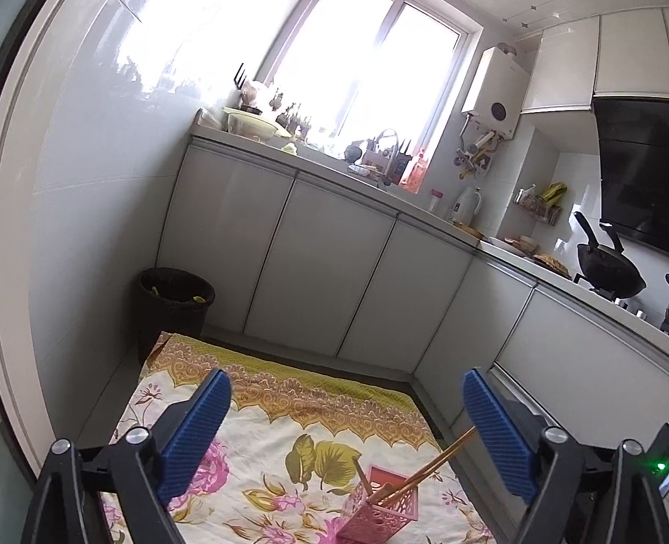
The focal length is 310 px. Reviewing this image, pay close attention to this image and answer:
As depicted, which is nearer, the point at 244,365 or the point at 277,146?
the point at 244,365

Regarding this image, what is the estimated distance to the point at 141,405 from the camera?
0.381 meters

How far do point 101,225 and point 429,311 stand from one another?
1223 millimetres

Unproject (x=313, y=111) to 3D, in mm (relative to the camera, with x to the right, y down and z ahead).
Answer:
(-126, -900, 1564)

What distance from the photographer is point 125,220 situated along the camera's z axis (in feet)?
2.081

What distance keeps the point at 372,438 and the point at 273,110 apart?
153.1 cm

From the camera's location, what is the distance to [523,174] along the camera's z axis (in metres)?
1.420

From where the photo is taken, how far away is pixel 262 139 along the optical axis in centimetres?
115.7

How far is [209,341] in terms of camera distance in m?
1.135

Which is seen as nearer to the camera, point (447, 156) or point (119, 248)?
point (119, 248)

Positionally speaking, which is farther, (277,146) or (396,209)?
(277,146)

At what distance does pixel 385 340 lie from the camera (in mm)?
1292

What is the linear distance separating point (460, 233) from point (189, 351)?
1.072 meters

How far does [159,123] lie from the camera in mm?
617

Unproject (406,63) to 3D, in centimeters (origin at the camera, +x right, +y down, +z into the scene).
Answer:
(42.3, -129.9, 155.6)

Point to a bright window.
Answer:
[369,56]

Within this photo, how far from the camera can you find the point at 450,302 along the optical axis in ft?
4.234

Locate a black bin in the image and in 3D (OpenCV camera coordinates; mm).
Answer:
(174,307), at (-433, 89, 750)

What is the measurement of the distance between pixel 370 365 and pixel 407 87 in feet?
5.225
